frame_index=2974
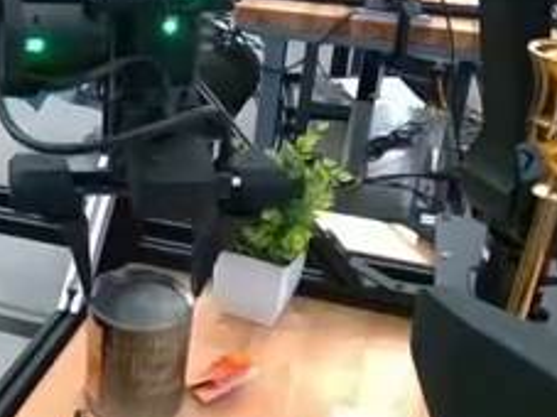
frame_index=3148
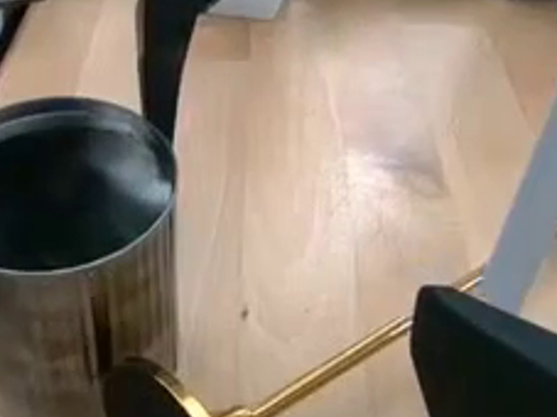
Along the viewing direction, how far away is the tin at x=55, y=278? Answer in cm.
20.0
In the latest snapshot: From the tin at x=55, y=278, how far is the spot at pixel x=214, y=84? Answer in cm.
22.4
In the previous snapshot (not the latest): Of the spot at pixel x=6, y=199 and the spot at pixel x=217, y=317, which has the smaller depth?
spot at pixel x=217, y=317
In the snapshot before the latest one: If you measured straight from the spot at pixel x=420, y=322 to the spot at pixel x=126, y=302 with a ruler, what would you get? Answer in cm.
46.2
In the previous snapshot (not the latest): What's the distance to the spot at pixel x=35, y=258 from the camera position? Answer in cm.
222.2
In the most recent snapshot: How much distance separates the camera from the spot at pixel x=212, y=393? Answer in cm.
27.3
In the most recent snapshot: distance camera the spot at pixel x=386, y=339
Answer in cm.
28.4
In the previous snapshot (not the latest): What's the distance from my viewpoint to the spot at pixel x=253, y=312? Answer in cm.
70.9
